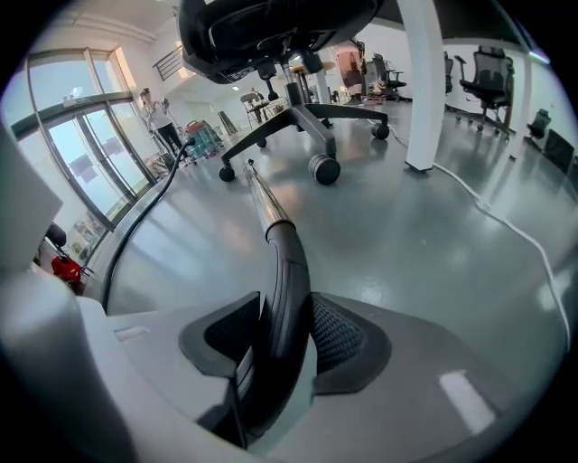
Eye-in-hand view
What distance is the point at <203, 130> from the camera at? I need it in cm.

About 120.7 centimetres.

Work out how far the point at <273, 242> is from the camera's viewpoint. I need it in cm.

I'd say 13.5 centimetres.

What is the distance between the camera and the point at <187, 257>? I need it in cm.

27.4 centimetres.

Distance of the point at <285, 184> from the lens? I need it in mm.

358 millimetres.

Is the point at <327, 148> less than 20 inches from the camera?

Yes

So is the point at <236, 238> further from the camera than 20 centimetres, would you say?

Yes

